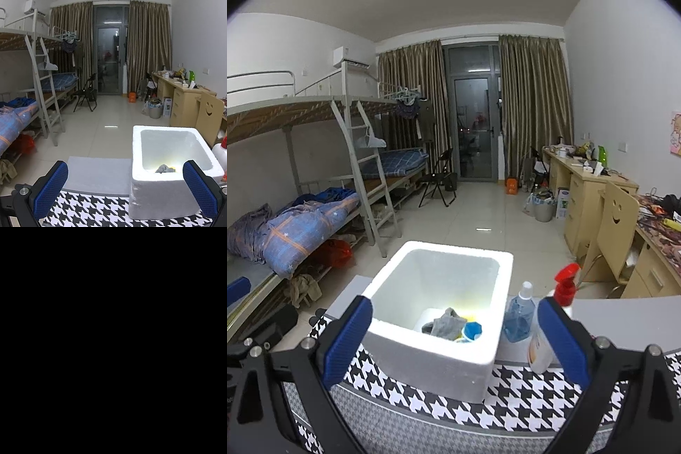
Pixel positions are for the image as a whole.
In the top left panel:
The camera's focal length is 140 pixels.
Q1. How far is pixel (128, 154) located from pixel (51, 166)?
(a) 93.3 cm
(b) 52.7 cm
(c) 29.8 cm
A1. a

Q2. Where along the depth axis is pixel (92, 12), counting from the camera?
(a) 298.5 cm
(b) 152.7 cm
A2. a

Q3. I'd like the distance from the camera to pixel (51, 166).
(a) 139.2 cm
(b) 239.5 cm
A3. a

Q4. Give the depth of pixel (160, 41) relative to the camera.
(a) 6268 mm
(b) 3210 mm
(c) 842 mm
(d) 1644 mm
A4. b

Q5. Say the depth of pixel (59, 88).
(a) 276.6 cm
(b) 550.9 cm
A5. a

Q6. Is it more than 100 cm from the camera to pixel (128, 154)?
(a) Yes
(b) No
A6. a

